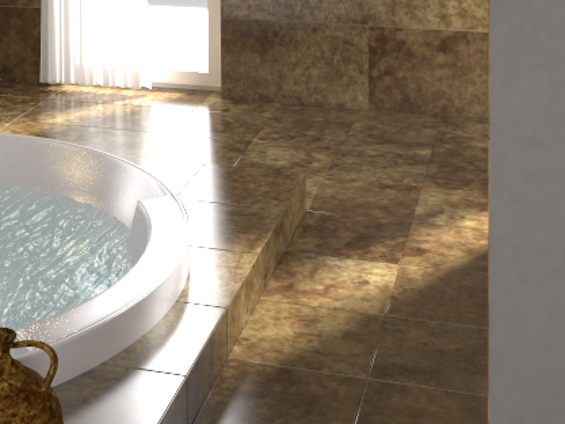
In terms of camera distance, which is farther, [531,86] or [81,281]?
[81,281]

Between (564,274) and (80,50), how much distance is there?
4.32 meters

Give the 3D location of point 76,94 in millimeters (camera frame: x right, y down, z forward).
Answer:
(-902, -487, 5237)

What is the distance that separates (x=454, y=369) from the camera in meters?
3.06

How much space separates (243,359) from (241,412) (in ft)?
0.77

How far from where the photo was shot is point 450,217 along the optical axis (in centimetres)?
396

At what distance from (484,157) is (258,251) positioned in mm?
1455

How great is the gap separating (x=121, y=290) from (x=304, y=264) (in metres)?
0.82

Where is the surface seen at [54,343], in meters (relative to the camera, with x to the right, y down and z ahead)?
(-0.48, 0.27, 2.63)

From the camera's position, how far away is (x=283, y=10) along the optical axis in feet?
16.4

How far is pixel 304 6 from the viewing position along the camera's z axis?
498cm

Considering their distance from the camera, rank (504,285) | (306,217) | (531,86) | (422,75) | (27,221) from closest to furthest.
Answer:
1. (531,86)
2. (504,285)
3. (27,221)
4. (306,217)
5. (422,75)

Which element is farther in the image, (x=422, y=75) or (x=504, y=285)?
(x=422, y=75)

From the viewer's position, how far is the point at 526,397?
115 centimetres

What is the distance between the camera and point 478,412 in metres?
2.88

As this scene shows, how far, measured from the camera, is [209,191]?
12.3 feet

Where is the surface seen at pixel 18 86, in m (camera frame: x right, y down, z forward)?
(-1.19, -0.53, 5.35)

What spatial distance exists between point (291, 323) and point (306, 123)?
5.70 ft

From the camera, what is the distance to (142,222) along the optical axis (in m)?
3.35

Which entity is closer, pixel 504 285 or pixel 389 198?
pixel 504 285

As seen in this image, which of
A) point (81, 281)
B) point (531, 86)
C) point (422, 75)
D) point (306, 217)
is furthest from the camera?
point (422, 75)

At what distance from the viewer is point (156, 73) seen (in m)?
5.34

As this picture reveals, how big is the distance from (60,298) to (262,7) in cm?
220
